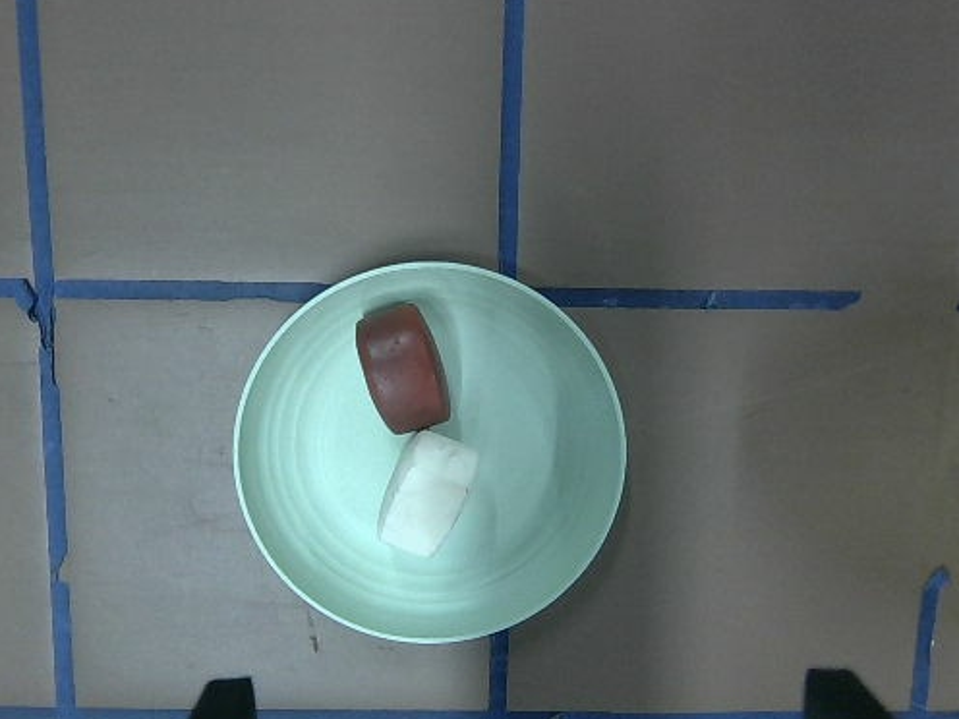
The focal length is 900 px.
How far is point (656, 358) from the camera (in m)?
0.48
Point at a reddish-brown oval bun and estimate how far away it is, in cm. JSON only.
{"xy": [405, 366], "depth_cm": 43.2}
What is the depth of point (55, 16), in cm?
44.3
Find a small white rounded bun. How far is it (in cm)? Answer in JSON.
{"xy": [426, 493], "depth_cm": 43.3}
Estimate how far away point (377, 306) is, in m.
0.46
